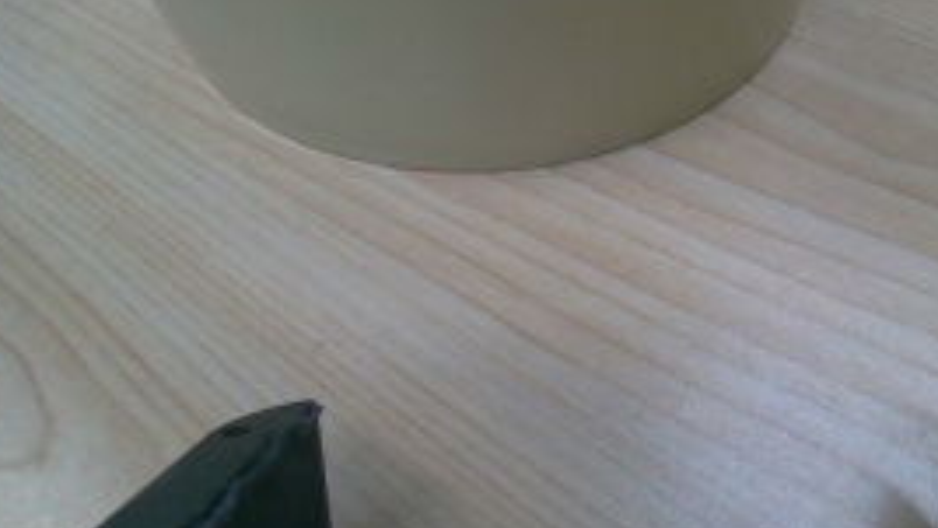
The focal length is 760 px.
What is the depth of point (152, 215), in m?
0.13
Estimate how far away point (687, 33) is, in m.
0.12
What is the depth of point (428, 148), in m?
0.13
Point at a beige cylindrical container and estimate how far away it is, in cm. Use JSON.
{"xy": [425, 64], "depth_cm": 11.3}
